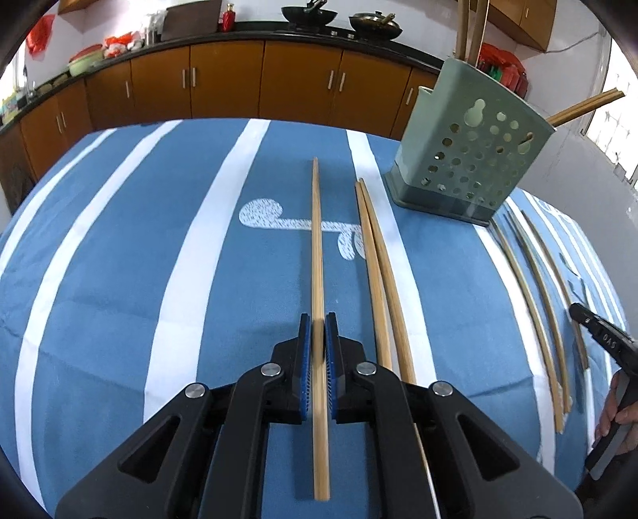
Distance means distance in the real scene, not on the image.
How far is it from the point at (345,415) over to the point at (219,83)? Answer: Approximately 137.2 cm.
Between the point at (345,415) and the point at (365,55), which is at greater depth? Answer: The point at (365,55).
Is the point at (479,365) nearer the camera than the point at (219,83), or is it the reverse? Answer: The point at (479,365).
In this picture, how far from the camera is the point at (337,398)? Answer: Approximately 6.9 cm.
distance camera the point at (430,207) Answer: Approximately 21.6 cm.
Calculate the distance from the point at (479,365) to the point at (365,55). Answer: Approximately 132.4 cm.
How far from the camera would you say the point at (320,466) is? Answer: Approximately 8.1 cm.
